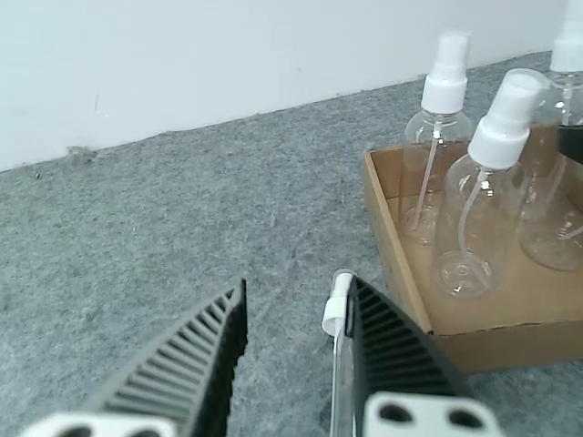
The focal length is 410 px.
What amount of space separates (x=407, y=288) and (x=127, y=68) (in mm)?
399

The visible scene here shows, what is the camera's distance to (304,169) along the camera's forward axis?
0.417 metres

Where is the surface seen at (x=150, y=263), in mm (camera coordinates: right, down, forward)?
(-120, 37, 355)

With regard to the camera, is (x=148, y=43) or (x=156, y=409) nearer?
(x=156, y=409)

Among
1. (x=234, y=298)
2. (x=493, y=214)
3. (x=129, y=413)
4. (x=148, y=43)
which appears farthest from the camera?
(x=148, y=43)

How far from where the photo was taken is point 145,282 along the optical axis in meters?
0.340

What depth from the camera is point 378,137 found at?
435mm

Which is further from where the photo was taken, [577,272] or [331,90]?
[331,90]

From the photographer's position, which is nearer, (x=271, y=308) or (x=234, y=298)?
(x=234, y=298)

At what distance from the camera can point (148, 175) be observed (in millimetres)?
454

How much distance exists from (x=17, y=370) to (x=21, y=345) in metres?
0.022

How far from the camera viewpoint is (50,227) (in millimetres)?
417

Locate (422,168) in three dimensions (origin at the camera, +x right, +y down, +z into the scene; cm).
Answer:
(8.8, -3.5, 27.4)

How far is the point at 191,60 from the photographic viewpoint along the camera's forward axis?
46.6 centimetres

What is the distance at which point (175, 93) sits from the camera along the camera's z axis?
1.601ft

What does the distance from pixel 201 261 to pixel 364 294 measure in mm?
247

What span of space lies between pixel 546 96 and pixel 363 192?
6.22 inches

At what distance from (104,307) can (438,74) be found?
0.293 metres

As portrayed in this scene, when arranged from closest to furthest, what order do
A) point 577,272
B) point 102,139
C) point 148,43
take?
point 577,272 < point 148,43 < point 102,139

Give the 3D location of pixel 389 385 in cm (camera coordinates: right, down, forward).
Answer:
(2.1, 3.4, 8.6)

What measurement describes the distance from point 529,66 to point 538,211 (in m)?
0.264

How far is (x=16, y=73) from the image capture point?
449mm

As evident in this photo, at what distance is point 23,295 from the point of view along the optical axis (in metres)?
0.355
